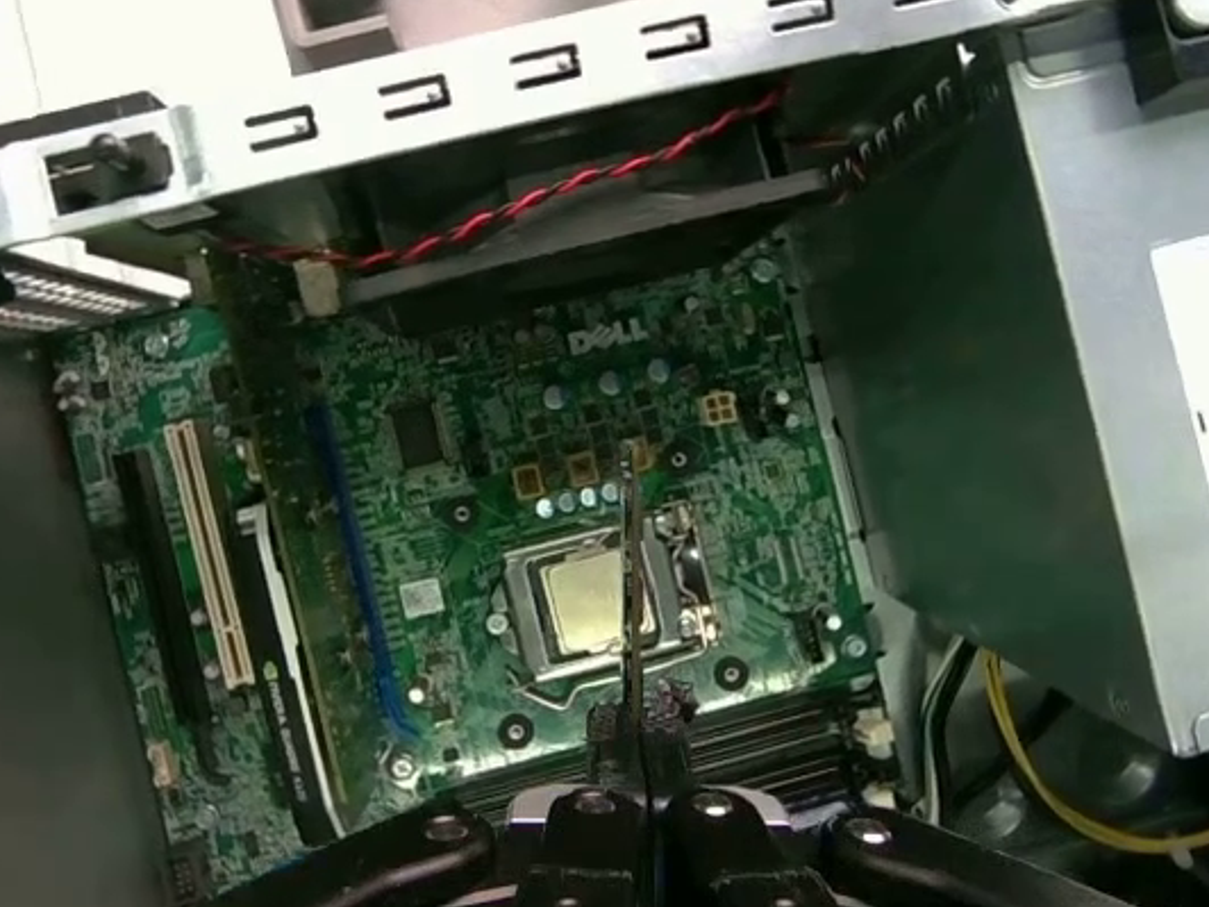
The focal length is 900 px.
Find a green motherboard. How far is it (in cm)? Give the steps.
Position in the image: (432, 480)
Opposite edges: (112, 598), (816, 425)
Apparent size = √((816 - 112)² + (598 - 425)²) = 725 px
Actual size ≈ 24.1 cm
Distance = focal length × actual size / apparent size = 900 × 24.1 / 725 = 29.9 cm
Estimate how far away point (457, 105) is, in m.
0.15
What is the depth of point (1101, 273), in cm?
16.7
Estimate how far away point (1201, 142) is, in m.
0.17
